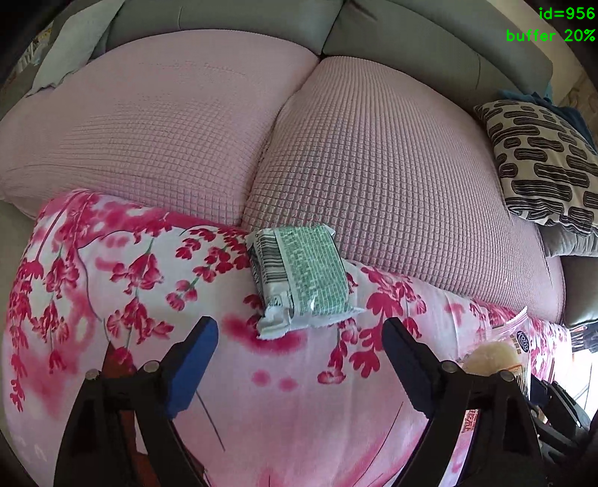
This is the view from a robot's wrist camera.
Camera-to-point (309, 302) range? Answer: 12.3cm
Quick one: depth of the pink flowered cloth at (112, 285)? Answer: 11.7cm
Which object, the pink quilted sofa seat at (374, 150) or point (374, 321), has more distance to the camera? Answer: the pink quilted sofa seat at (374, 150)
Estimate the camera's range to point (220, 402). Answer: 11.0cm
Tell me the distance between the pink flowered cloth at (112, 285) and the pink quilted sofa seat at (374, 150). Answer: 26.8cm
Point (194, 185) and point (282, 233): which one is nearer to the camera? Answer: point (282, 233)
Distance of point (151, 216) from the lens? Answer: 15.1cm
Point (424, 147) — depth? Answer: 24.0cm
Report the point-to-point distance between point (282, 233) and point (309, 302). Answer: 4.6cm
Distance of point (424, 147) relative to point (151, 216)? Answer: 31.2cm
